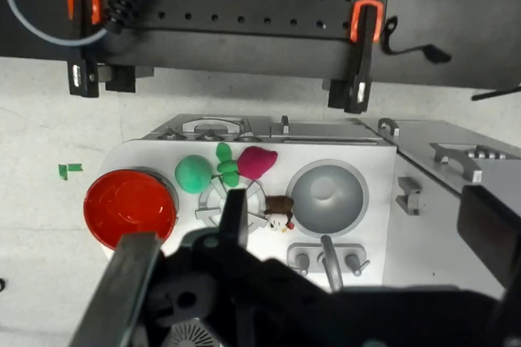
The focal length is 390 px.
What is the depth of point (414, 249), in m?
0.641
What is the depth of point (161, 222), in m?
0.735
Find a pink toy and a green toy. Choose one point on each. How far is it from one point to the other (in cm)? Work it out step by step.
Pink toy: pixel (257, 159), depth ≈ 70.9 cm
Green toy: pixel (193, 170), depth ≈ 69.2 cm
Difference across the image ≈ 11.4 cm
Depth difference = 70.9 - 69.2 = 1.7 cm
Distance = √(difference across the image² + depth difference²) = √(11.4² + 1.7²) = 11.5 cm
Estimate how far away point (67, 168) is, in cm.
124.2
